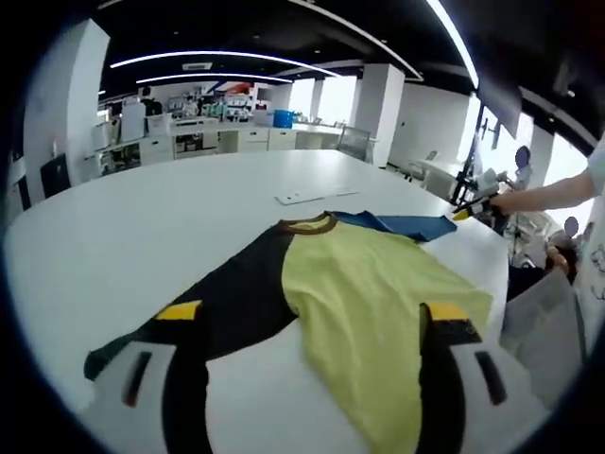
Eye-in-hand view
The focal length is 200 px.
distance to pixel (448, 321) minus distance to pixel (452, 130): -3.524m
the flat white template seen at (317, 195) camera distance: 0.584m
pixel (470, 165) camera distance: 0.811m
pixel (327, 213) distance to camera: 0.481m
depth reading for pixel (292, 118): 2.557m
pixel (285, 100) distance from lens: 6.309m
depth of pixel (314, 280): 0.290m
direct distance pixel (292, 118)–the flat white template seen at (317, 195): 2.425m
